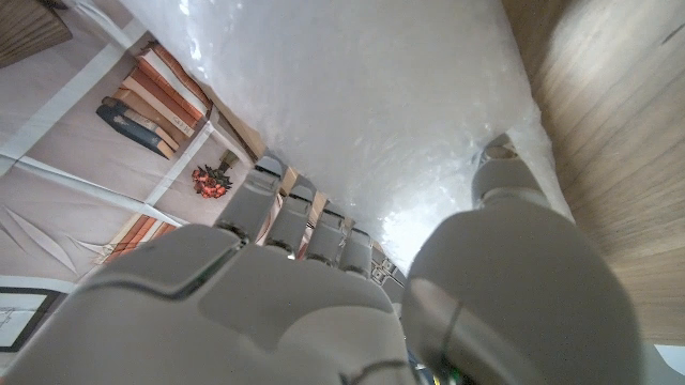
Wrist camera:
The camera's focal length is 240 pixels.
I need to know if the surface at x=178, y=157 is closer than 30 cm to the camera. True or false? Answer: false
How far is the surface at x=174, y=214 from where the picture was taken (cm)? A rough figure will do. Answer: 51
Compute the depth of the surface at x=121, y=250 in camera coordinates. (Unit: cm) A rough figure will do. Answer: 46
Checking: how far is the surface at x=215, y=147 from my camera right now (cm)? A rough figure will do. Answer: 53
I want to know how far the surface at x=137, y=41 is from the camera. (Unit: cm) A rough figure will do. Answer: 36
